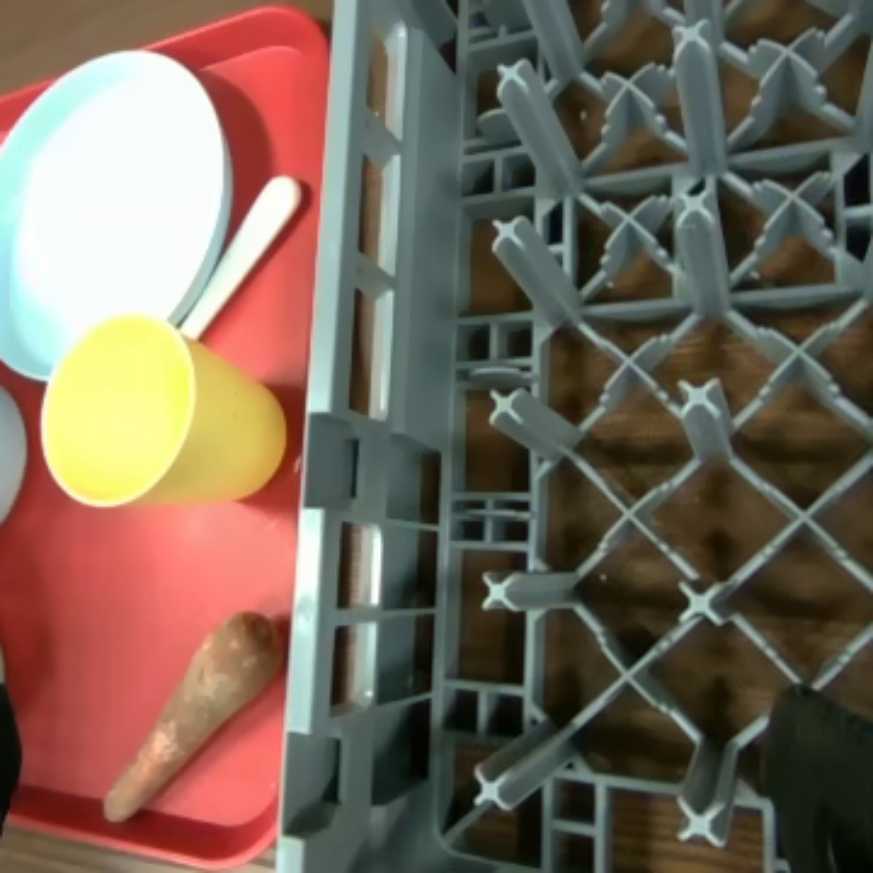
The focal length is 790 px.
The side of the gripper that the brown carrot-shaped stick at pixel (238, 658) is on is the left.
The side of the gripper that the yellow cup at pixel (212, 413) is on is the left.
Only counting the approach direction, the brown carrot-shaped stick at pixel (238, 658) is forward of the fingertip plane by 7.2 in.
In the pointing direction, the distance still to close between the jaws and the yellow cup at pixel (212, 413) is 7.7 in.
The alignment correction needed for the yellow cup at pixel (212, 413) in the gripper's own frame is 2.6 in left and 1.7 in down.
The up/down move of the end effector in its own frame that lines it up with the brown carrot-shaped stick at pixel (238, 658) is 5.7 in down.
